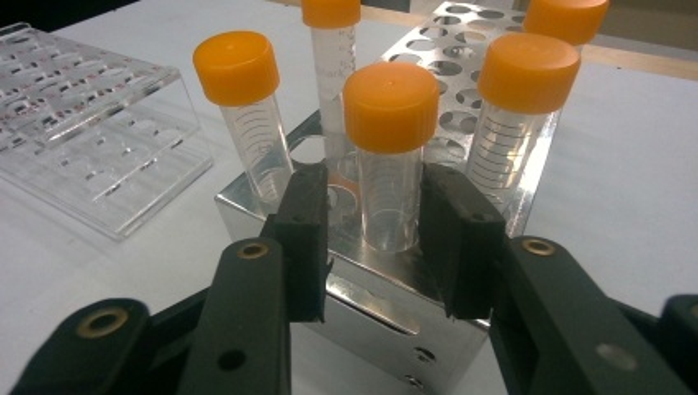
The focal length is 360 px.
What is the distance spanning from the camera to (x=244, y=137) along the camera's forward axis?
10.7 cm

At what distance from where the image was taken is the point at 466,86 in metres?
0.181

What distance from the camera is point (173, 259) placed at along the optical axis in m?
0.201

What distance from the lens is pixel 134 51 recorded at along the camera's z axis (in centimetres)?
39.4

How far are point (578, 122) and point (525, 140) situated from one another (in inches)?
9.59

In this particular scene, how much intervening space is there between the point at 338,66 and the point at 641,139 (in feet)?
0.860

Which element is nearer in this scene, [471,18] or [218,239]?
[218,239]

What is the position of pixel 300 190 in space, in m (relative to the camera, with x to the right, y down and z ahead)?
(-0.012, -0.002, 0.089)

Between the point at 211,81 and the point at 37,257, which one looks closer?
the point at 211,81

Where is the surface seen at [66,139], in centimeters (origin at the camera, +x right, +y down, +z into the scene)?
(-13.1, -2.7, 16.5)

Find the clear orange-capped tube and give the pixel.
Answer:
(390, 155)

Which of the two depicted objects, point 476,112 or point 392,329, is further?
point 476,112

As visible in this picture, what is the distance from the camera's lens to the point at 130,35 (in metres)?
0.425

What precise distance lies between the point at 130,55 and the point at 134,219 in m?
0.263

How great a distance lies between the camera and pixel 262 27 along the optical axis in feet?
1.423

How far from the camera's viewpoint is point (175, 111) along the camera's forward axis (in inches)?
9.59

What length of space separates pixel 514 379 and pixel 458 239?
0.091 feet

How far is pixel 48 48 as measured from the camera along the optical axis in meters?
0.236
